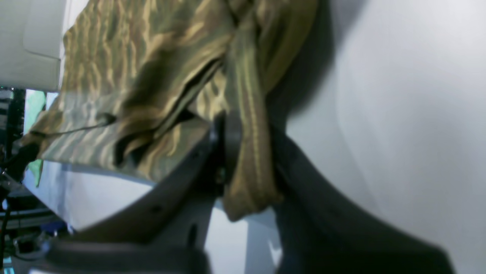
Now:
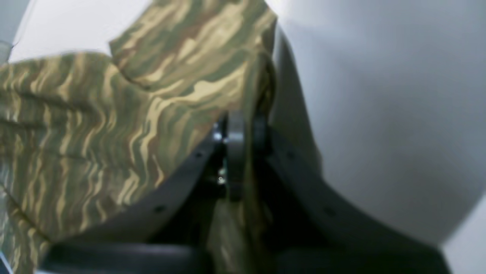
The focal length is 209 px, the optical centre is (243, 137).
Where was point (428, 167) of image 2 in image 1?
out of view
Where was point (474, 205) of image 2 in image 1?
out of view
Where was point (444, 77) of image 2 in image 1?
out of view
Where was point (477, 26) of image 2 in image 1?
out of view
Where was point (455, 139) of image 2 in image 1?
out of view
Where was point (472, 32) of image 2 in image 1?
out of view
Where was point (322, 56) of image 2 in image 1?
out of view
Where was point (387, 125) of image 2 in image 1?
out of view
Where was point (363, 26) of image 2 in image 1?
out of view
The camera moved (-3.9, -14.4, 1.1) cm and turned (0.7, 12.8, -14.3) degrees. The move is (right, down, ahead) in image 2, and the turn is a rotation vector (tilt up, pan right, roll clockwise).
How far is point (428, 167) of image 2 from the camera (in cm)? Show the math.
Same point in image 1: out of view, so can't triangulate
Estimated depth ~ 12.8 cm
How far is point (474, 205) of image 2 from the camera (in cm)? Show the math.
Same point in image 1: out of view, so can't triangulate
Estimated depth ~ 11.7 cm
